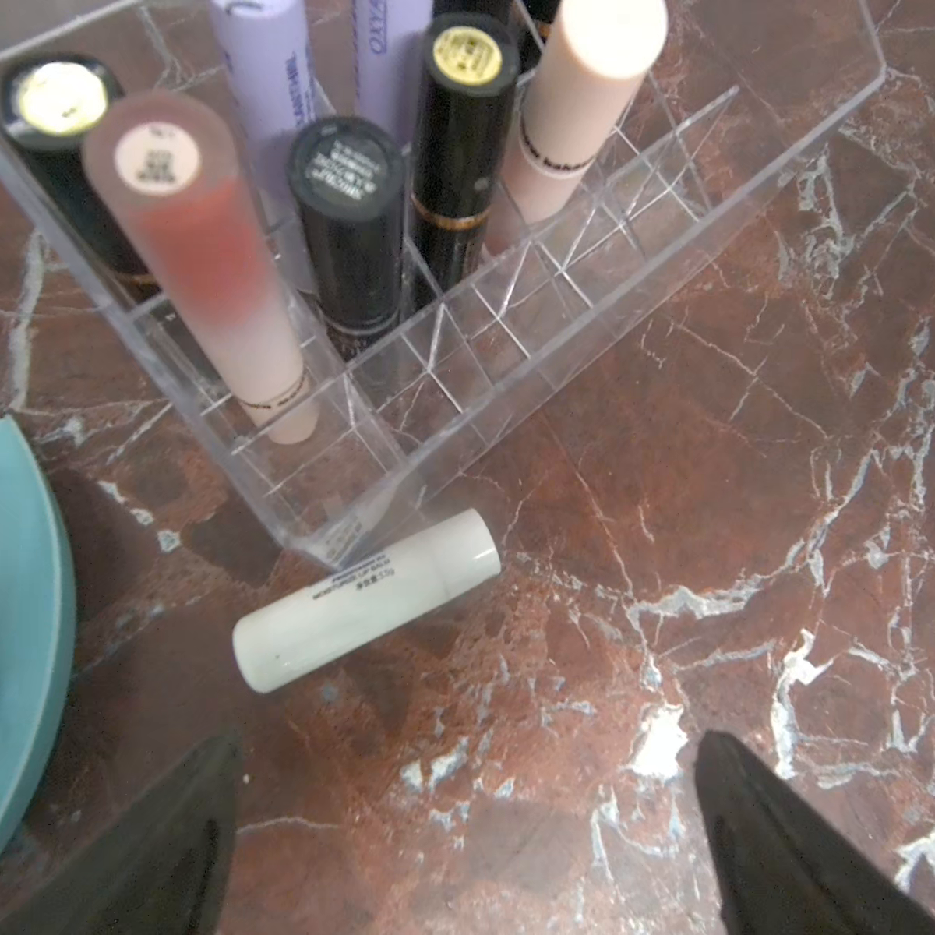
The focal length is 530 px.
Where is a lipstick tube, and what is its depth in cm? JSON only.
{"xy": [605, 47], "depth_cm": 8.6}
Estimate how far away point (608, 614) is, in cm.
15.8
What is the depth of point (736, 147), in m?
0.209
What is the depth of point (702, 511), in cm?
17.0
